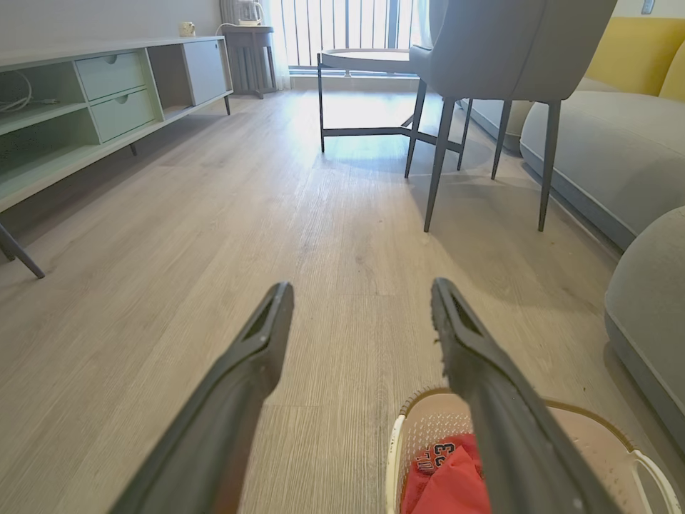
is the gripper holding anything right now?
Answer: no, its fingers are open with nothing between them.
Tell me which of the point at (x=662, y=159) and the basket at pixel (x=586, y=428) is more distant from the lens.
Answer: The point at (x=662, y=159), by depth.
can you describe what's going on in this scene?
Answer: it's a bright living room with a pale wood floor, a low cabinet along the left and a grey sofa with yellow cushions on the right. a grey chair and a small table stand toward the window at the back. in front, two dark gripper fingers reach in over the floor, near a light basket with red fabric inside.
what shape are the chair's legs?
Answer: long, thin and tapered
